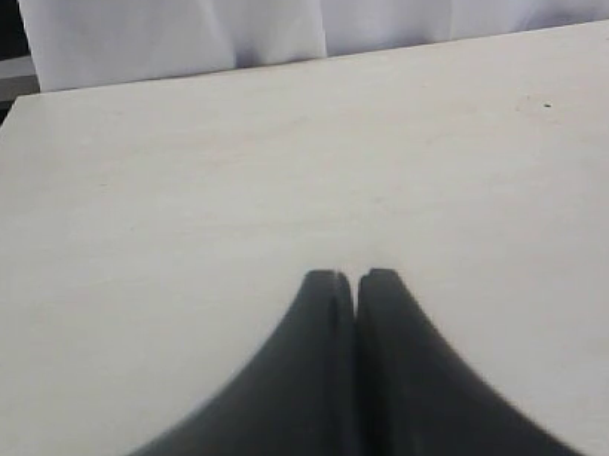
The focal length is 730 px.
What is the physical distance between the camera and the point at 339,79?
64.2cm

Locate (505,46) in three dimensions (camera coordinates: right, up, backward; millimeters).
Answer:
(189, 170, -664)

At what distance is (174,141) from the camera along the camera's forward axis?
0.58m

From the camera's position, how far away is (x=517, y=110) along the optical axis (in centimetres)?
56.0

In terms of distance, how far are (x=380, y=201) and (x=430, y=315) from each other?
11.3 centimetres

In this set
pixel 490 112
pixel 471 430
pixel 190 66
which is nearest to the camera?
pixel 471 430

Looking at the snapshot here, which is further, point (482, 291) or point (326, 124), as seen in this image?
point (326, 124)

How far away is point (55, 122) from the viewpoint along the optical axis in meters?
0.64

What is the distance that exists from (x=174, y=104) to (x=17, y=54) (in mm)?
301

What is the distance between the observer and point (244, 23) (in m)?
0.66

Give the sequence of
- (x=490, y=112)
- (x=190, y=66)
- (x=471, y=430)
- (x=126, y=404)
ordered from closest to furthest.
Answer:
1. (x=471, y=430)
2. (x=126, y=404)
3. (x=490, y=112)
4. (x=190, y=66)

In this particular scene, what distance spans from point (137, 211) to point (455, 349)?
0.802 ft

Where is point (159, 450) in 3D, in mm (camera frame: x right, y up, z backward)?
(-12, -19, -67)

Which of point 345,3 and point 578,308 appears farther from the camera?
point 345,3

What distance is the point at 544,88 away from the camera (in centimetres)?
58.6

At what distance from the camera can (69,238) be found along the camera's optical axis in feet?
1.61

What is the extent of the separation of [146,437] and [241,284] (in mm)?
106

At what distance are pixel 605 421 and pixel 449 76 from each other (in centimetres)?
37.1

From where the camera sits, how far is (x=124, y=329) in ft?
1.36

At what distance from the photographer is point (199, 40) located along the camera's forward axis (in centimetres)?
66.3

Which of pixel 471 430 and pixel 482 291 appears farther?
pixel 482 291

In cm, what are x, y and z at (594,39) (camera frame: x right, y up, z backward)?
(27.1, 17.6, -65.7)

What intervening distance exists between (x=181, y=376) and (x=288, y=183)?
17.6 cm
